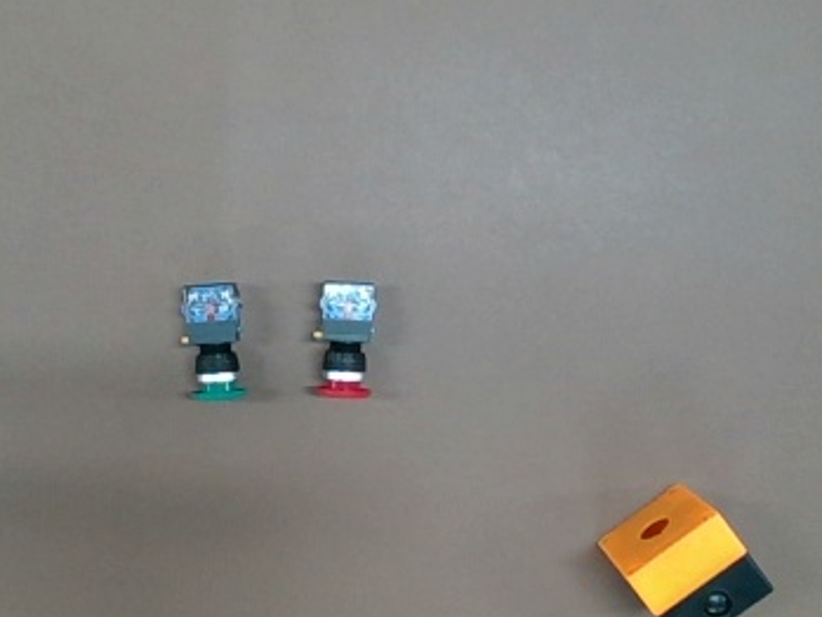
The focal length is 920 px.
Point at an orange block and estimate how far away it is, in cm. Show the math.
Pixel: (674, 545)
Opposite edges: (627, 581), (718, 514)
Size in the image = sqrt((718 - 627)^2 + (581 - 514)^2) = 113 px
Actual size ≈ 7.1 cm
Distance from the camera = focal length * actual size / size in the image = 920 * 7.1 / 113 = 57.8 cm
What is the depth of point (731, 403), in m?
0.637
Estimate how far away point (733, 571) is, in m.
0.575
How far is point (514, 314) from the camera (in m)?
0.630
